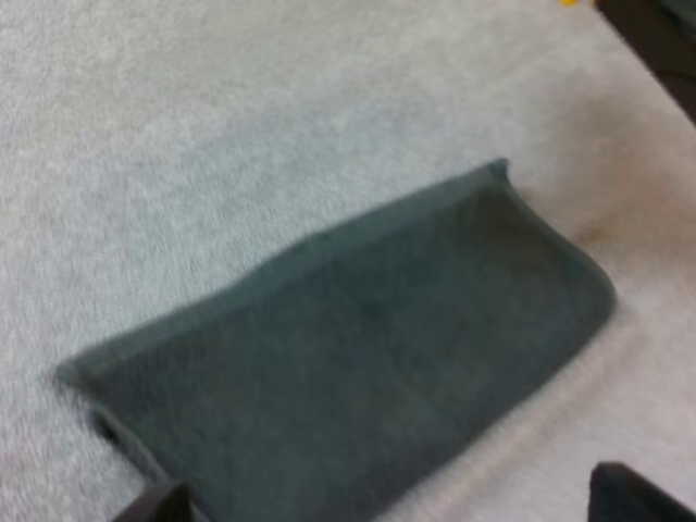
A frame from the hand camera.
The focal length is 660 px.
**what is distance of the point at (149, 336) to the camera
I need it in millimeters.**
273 mm

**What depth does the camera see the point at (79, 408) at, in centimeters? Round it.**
26 cm

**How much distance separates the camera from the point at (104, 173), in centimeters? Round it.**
30 cm

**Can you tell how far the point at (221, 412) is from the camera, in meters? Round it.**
0.27 m

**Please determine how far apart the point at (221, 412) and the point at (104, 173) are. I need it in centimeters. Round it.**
12 cm

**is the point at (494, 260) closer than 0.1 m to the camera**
no

